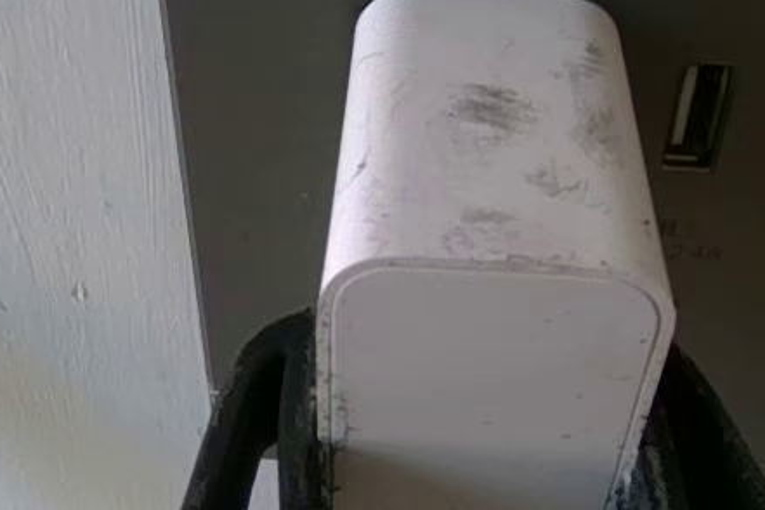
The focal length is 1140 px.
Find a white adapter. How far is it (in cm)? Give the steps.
Position in the image: (496, 287)
Opposite edges: (318, 309), (671, 332)
Size in the image = √((671 − 318)² + (332 − 309)²) = 354 px
True size ≈ 3.0 cm
Depth = focal length × true size / size in the image = 1140 × 3.0 / 354 = 9.7 cm
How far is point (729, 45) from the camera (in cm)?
11.9
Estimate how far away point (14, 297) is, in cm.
16.4
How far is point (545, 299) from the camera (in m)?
0.095
